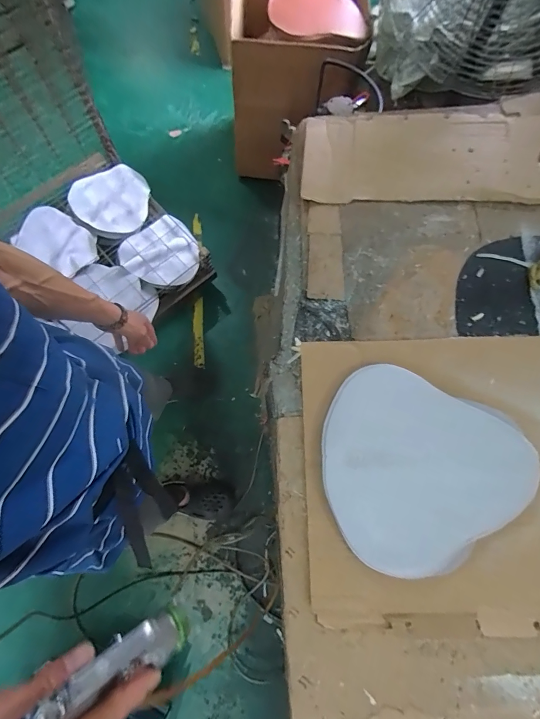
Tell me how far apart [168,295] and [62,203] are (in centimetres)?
64.0

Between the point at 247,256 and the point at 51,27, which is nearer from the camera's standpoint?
the point at 51,27

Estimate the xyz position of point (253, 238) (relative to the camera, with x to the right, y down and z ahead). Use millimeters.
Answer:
(-79, -591, 1797)

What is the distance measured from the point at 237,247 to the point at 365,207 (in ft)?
3.39

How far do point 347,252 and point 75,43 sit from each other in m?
1.14

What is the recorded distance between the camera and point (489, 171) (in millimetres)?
838

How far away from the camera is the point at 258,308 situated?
1584 millimetres

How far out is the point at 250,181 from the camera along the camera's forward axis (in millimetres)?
1849

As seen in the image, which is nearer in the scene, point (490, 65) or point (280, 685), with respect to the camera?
point (490, 65)

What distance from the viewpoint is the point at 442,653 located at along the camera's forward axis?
0.60 metres

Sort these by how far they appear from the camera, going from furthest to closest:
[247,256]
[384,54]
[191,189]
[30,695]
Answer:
[191,189]
[247,256]
[384,54]
[30,695]

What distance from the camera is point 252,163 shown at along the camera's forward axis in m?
1.77

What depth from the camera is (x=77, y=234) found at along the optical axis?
1476mm

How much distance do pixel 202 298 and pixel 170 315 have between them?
6.26 inches

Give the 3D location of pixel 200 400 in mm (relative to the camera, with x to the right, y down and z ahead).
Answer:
(-283, 166, 1494)

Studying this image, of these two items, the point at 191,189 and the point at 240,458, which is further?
the point at 191,189

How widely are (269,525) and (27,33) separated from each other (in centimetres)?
173.3

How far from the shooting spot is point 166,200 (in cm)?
194.6

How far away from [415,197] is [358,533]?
73.1cm

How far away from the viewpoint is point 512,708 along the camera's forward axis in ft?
1.90

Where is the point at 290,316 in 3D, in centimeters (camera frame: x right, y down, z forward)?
(4.6, -9.6, 81.6)

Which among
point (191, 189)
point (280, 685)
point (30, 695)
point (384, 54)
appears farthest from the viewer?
point (191, 189)

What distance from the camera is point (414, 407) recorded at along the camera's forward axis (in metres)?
0.68
